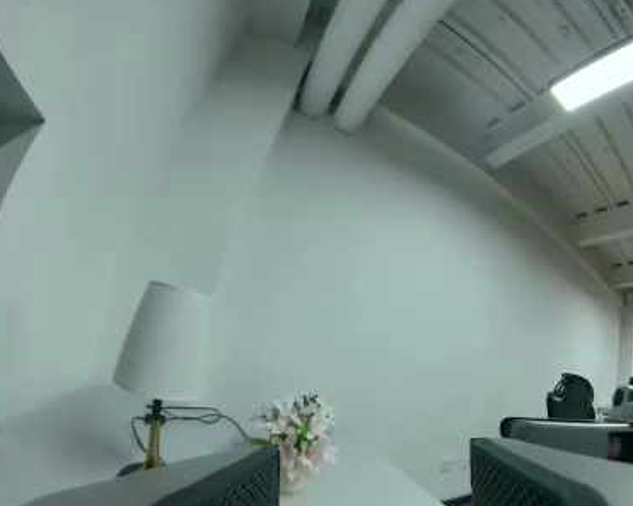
Is the surface at (410, 336) in excess of 0.6 m from the lens? Yes.
The surface at (598, 304) is it farther from camera than the surface at (336, 220)? Yes.
Let me know whether the surface at (367, 409) is farther from the camera than 2.2 m. No.
Tell me the distance between the camera and the surface at (338, 118). In meters, please. Answer in a sentence. As far as I can tell, the surface at (338, 118) is 1.51 m from the camera.
The surface at (367, 409) to the surface at (478, 326), how far? In meters, please. Answer in a sentence. The estimated distance from the surface at (478, 326) to the surface at (367, 409) is 0.96 m.
